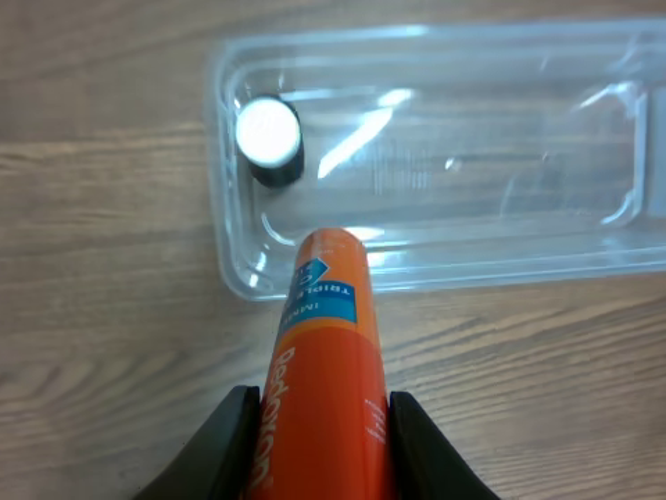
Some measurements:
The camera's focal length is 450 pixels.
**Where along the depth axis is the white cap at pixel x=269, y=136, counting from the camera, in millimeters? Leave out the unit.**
208

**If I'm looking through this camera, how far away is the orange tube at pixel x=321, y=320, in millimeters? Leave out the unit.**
107

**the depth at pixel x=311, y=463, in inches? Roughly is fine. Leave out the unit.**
3

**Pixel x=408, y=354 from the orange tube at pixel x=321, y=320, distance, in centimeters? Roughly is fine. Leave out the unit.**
26

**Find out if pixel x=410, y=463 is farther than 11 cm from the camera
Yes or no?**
no

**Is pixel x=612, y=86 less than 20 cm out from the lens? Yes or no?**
no

